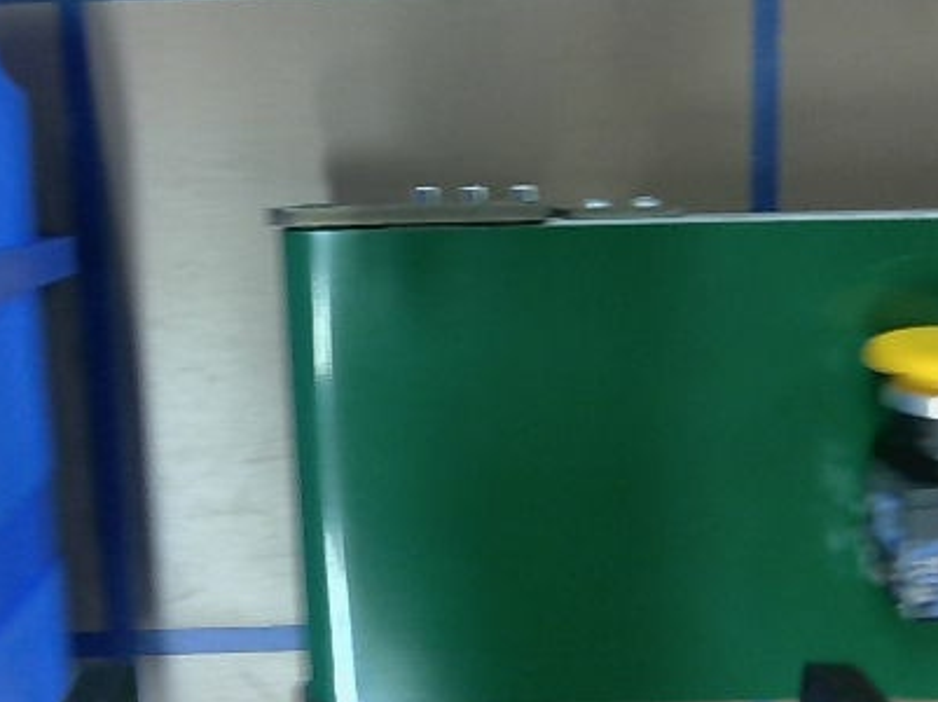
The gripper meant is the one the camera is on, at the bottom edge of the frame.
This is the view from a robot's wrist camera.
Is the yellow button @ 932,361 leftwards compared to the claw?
No.
